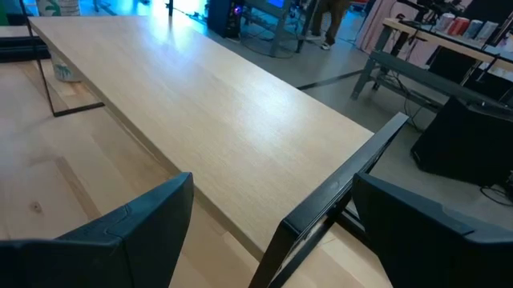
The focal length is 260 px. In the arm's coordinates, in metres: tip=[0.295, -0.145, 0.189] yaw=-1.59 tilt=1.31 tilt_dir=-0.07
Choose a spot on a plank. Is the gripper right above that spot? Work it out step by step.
Plank: pixel (225, 105)
Spot straight below the gripper: (248, 277)
Gap right in the image: about -0.031 m
Gap up in the image: about 0.159 m
Image right, in the arm's axes = (cos(yaw), sin(yaw)) = (cos(-1.59), sin(-1.59)) = (-0.019, -1.000)
Image up, in the arm's axes = (-sin(yaw), cos(yaw)) = (1.000, -0.019)
Move = gap right * image right + gap up * image up = -0.031 * (-0.019, -1.000) + 0.159 * (1.000, -0.019) = (0.160, 0.028) m
Target = tip + move = (0.295, -0.145) + (0.160, 0.028) = (0.455, -0.117) m
Distance to move = sqrt(0.160^2 + 0.028^2) = 0.162 m
Lined up (within 0.02 m)? 0.162 >= 0.02, so no
